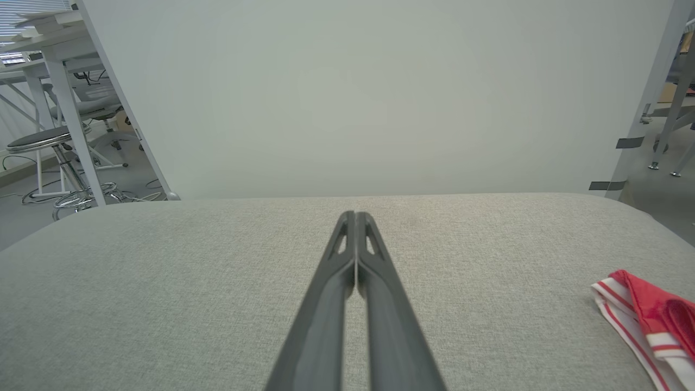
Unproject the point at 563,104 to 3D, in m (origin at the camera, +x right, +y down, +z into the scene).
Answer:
(0.414, -0.173, 0.493)

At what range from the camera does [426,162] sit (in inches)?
24.31

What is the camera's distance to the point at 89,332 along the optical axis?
0.848 ft

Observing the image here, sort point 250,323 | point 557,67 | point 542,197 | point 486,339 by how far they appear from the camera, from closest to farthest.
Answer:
point 486,339
point 250,323
point 542,197
point 557,67

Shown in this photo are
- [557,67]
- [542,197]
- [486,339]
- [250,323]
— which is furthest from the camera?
[557,67]

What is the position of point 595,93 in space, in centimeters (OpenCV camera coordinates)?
(46.1, -18.8, 47.1)

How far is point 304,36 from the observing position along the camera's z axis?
541mm

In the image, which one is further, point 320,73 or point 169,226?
point 320,73

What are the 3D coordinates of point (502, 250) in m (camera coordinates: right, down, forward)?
(0.178, 0.063, 0.300)

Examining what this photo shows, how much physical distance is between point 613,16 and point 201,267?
0.736 metres

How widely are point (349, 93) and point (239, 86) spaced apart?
10.62 inches

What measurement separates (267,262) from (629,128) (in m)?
0.691

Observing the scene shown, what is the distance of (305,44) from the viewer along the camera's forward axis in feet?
1.798

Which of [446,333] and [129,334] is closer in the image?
[446,333]

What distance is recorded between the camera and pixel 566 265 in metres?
0.273

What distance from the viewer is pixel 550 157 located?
0.546 meters

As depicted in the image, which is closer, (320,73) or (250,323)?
(250,323)

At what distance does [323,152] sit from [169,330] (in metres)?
0.493

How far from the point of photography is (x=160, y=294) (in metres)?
0.292

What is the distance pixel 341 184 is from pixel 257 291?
1.479ft

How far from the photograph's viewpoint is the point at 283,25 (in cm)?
53.9

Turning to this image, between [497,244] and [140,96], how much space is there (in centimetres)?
90.6

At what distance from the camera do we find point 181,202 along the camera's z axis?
0.529 m
